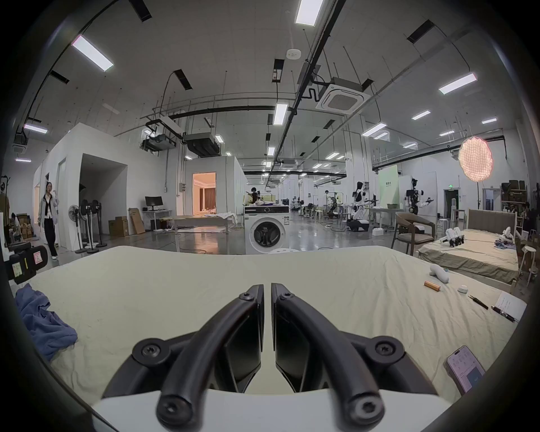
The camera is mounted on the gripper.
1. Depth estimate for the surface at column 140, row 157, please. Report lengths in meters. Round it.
Around 4.36 m
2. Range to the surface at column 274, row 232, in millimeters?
Around 2233 mm
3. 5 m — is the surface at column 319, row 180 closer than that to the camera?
Nope
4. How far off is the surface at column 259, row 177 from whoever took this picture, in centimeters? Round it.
Around 846 cm
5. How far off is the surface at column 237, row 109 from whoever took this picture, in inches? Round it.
Around 159 in
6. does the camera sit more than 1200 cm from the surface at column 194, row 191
Nope
